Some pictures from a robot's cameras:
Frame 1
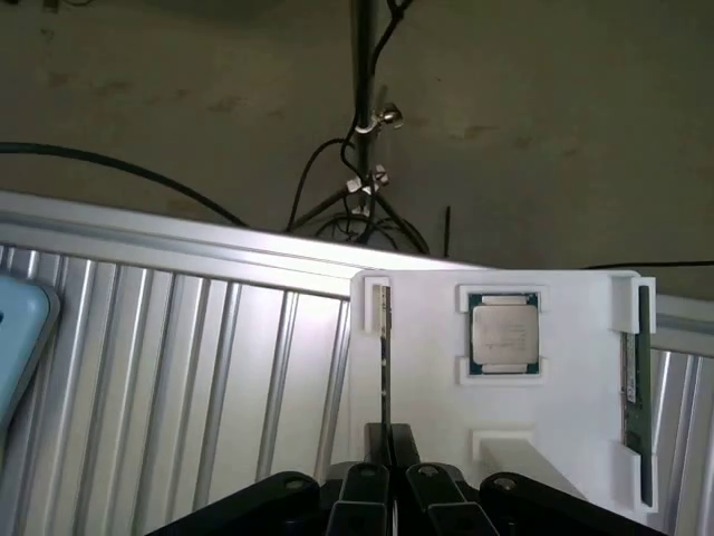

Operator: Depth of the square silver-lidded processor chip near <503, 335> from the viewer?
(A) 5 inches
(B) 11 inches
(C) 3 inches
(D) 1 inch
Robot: (B) 11 inches
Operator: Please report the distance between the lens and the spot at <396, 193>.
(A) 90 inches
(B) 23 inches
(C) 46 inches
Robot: (C) 46 inches
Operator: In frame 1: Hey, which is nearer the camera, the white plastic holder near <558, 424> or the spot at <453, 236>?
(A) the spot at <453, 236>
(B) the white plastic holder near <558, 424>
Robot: (B) the white plastic holder near <558, 424>
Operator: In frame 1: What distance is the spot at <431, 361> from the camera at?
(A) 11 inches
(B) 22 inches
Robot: (A) 11 inches
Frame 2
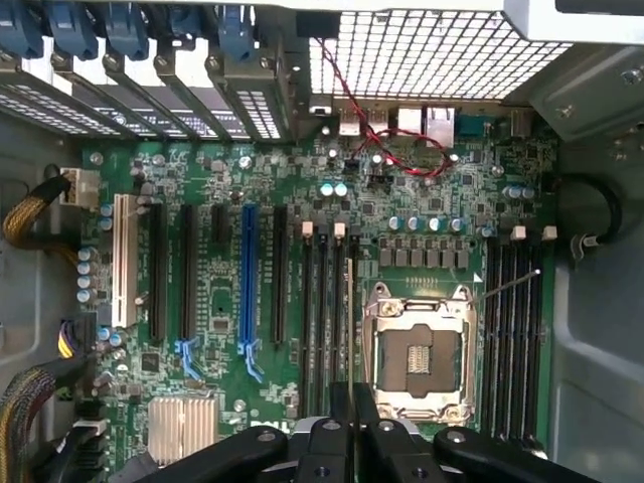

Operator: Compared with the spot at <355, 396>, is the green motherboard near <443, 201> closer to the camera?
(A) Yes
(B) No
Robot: (B) No
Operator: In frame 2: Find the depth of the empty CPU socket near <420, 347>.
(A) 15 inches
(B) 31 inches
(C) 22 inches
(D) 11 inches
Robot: (D) 11 inches
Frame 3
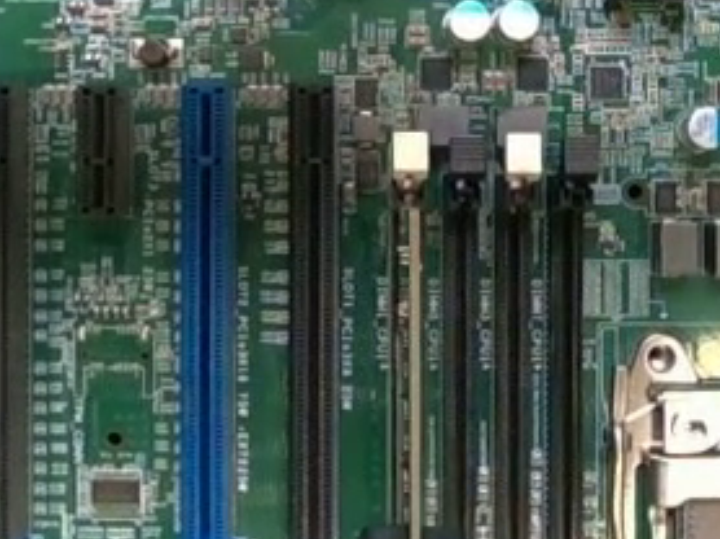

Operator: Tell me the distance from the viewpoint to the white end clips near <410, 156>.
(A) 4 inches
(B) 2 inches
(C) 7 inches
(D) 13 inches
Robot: (C) 7 inches
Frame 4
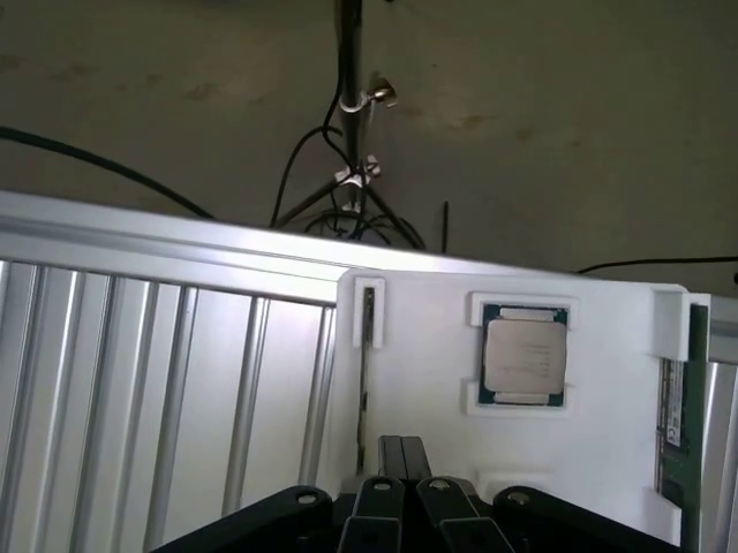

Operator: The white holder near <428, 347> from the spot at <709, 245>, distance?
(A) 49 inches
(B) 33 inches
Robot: (A) 49 inches
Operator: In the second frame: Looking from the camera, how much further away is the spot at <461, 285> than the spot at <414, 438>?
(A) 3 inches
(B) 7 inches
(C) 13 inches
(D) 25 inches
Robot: (B) 7 inches
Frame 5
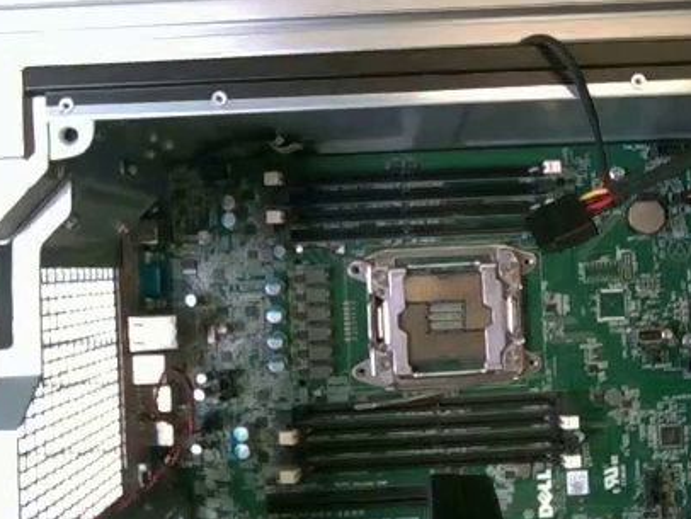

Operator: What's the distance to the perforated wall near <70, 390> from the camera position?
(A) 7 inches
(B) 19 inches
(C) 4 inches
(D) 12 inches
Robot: (D) 12 inches
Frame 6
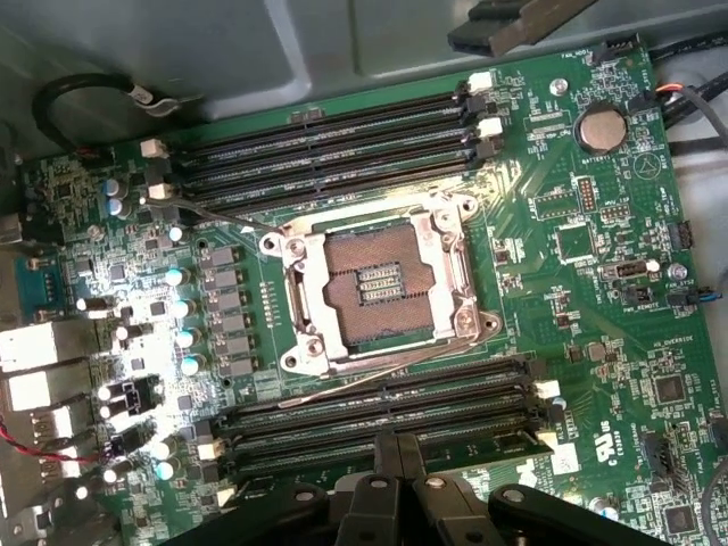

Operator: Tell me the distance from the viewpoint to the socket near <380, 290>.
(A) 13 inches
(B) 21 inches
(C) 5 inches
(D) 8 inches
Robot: (D) 8 inches
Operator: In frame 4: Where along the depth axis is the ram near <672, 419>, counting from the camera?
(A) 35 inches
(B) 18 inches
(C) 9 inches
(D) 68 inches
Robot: (C) 9 inches
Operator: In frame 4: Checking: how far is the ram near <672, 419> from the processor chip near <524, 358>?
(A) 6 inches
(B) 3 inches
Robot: (B) 3 inches
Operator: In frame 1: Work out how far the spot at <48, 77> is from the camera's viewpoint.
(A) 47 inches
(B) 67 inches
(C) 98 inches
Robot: (A) 47 inches
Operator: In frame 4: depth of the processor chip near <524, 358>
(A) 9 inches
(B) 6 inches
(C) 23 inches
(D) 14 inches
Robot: (A) 9 inches
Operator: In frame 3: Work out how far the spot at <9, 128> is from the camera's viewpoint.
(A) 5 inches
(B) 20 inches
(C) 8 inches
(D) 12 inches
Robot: (C) 8 inches
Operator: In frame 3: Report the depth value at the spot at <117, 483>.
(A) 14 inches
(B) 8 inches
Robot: (B) 8 inches
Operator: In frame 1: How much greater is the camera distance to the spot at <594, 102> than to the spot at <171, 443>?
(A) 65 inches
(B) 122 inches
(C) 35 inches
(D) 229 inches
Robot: (C) 35 inches
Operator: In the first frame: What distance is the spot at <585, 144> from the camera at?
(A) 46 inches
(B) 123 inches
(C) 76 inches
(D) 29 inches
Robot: (A) 46 inches
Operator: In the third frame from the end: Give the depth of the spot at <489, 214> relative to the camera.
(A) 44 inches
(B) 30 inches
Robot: (A) 44 inches
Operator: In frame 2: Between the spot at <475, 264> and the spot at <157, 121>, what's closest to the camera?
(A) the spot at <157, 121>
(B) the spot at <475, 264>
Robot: (A) the spot at <157, 121>
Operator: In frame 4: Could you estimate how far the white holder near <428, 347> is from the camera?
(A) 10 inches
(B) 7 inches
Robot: (A) 10 inches
